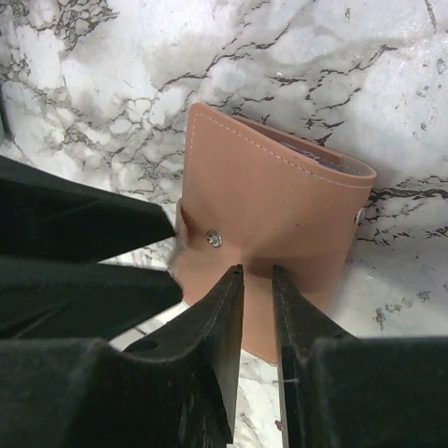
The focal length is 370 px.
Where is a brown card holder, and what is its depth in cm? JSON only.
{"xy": [271, 198], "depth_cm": 13.4}
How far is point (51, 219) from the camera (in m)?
0.140
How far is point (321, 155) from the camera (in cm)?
14.0
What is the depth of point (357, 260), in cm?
15.4
